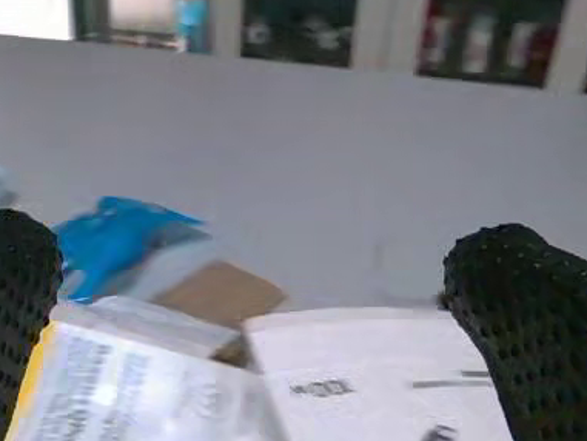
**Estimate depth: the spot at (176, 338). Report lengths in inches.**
approx. 11.2 inches

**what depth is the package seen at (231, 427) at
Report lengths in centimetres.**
approx. 21.9 centimetres

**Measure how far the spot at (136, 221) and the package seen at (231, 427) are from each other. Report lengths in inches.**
approx. 6.6 inches

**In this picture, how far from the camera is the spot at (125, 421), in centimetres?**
approx. 21.4 centimetres

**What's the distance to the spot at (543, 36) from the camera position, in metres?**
approx. 1.092 metres

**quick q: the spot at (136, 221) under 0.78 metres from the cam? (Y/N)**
Y

